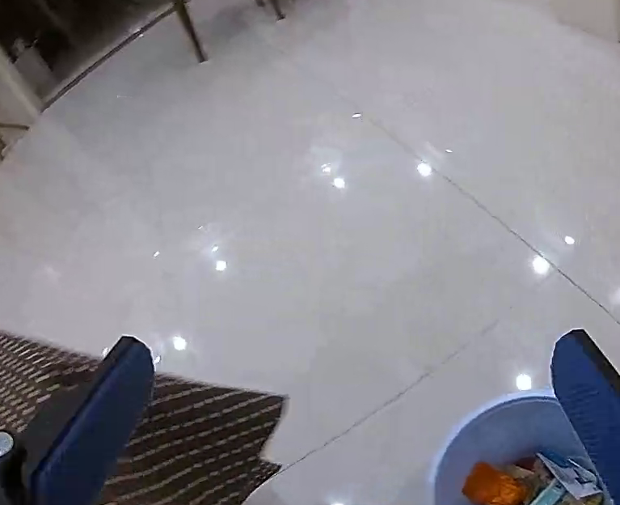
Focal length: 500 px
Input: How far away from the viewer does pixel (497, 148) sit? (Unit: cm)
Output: Roughly 121.3 centimetres.
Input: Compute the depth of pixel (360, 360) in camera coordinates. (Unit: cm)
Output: Roughly 102.9 centimetres.
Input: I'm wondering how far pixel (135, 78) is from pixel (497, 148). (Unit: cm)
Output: Roughly 263.2 centimetres.
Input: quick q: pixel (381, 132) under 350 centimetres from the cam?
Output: Yep.
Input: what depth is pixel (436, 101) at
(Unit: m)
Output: Roughly 1.448 metres.
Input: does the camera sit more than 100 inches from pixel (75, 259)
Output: Nope.
